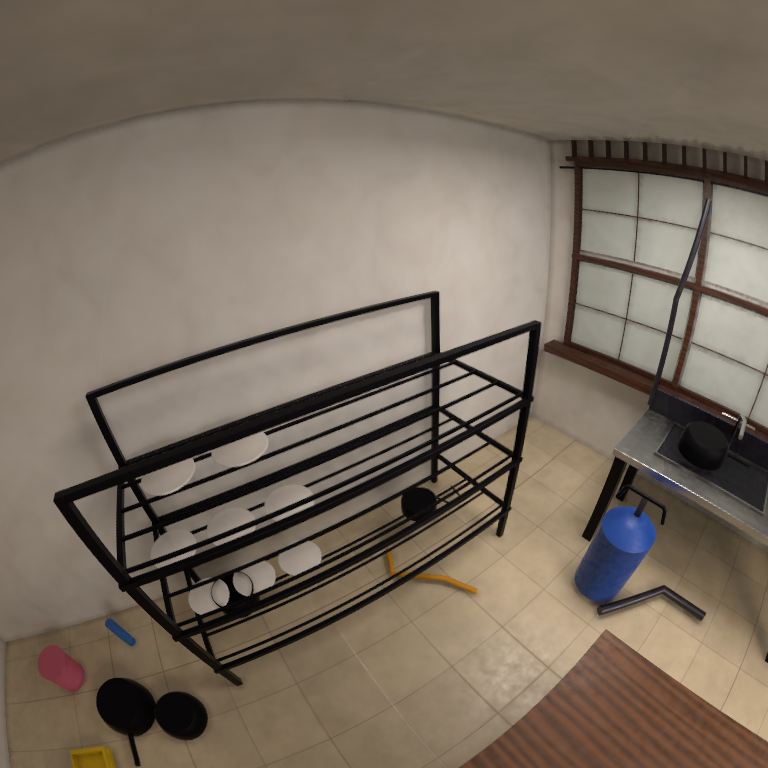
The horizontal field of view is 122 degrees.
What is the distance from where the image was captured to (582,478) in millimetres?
2812

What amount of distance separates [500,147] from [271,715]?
394.0 cm

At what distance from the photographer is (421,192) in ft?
6.53

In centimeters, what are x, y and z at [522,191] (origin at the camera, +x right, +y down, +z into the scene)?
(110.0, -152.9, 245.2)

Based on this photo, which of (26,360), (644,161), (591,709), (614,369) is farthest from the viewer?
(614,369)

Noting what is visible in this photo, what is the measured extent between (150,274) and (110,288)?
20.6 cm

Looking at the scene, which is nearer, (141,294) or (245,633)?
(141,294)

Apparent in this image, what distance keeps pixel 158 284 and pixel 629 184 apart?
10.283 feet

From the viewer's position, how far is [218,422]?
183.1 cm

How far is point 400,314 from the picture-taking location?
7.394 ft

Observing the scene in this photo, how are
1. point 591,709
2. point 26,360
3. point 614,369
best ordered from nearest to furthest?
point 591,709
point 26,360
point 614,369

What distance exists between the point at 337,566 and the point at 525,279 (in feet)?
8.54

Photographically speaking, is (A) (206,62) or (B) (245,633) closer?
(A) (206,62)

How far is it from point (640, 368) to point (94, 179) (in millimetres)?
3734

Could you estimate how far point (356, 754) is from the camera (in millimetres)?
1142

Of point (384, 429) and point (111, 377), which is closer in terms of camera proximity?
point (111, 377)

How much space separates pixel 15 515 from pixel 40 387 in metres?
0.88

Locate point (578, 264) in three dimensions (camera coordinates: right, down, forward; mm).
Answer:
(1666, -1024, 2679)

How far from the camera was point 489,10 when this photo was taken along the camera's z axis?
1.933ft

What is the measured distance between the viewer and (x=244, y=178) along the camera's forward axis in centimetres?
143.5

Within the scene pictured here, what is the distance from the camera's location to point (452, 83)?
1.26 m

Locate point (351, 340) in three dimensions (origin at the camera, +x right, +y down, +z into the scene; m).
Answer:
(-0.192, -0.257, 2.125)

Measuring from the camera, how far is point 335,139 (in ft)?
5.20
